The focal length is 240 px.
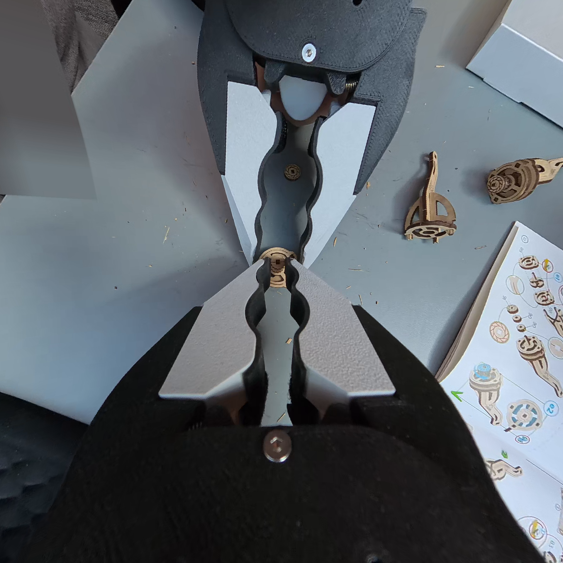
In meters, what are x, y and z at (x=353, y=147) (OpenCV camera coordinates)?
(0.036, -0.068, 0.119)

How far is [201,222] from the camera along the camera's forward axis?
176 millimetres

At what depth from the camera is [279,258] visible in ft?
0.537

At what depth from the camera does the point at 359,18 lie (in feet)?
0.305

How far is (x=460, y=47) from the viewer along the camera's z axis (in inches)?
8.45

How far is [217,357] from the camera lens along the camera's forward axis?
0.074 m

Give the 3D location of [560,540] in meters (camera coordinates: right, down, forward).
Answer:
(0.177, 0.165, 0.150)

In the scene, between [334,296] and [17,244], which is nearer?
[334,296]

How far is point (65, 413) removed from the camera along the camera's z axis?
15.2 centimetres

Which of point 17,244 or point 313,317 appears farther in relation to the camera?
point 17,244

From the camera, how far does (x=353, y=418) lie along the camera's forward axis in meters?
0.062

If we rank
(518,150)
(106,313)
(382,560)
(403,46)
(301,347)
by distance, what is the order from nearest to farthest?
1. (382,560)
2. (301,347)
3. (403,46)
4. (106,313)
5. (518,150)

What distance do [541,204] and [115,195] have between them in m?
0.339

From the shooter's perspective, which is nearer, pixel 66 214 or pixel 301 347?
pixel 301 347

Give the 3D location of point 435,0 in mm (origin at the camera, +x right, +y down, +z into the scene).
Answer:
(144, -262, 221)

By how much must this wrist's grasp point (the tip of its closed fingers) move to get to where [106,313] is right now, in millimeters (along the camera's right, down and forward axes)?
(-119, 35, 9)

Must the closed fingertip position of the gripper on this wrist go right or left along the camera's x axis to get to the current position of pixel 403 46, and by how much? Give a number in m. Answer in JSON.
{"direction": "right", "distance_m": 0.053}

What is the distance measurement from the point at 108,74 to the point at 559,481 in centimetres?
44.8

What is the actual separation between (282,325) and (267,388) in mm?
44

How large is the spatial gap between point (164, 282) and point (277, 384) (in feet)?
0.351

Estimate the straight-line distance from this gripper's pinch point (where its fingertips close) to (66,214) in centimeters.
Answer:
15.8

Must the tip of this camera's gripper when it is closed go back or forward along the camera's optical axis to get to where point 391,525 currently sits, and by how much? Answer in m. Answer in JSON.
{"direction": "back", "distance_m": 0.113}

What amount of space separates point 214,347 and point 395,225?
169 mm

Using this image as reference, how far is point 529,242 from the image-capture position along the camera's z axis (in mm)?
186

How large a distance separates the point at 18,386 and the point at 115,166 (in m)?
0.162

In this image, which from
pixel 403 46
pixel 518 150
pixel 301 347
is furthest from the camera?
pixel 518 150

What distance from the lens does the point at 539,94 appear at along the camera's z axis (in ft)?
0.648
